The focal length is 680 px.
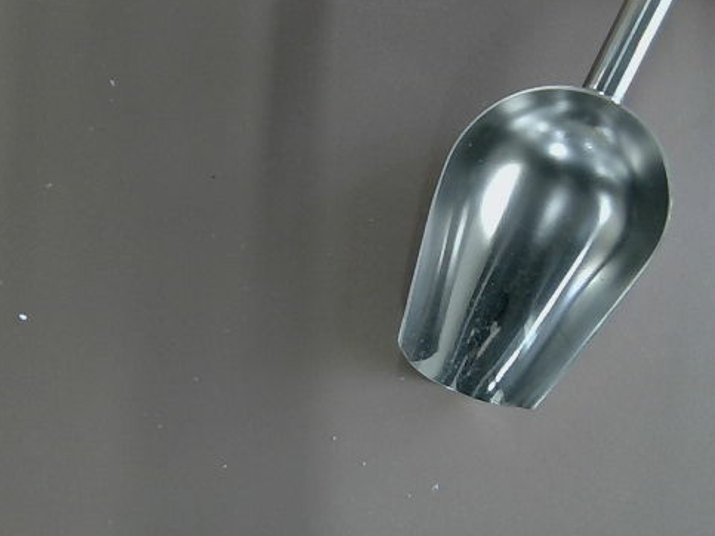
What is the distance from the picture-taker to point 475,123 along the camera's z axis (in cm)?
28.0

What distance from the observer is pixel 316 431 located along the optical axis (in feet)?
1.083

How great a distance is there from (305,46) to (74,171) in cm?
12.4

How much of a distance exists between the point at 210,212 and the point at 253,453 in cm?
11.7

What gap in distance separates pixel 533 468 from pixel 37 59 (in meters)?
0.305

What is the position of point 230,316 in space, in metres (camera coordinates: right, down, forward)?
(-0.060, 0.023, 0.331)

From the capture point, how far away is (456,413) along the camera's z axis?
32.6 centimetres

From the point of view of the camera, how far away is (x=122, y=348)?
1.097 ft

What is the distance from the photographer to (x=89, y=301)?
335mm

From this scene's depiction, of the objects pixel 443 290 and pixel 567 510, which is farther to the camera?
pixel 567 510

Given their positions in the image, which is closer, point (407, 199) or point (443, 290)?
point (443, 290)

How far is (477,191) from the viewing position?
293 mm

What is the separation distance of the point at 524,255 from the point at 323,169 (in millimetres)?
103

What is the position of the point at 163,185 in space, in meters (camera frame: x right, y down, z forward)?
(-0.092, -0.039, 0.332)

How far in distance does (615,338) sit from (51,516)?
28.3cm

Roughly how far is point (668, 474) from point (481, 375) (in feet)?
0.349

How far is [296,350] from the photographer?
330 millimetres

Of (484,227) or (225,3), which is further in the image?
(225,3)

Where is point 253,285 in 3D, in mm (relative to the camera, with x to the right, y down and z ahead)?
(-49, 8, 330)

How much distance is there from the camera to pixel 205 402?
0.333m

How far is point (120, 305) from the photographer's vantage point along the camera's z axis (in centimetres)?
33.4
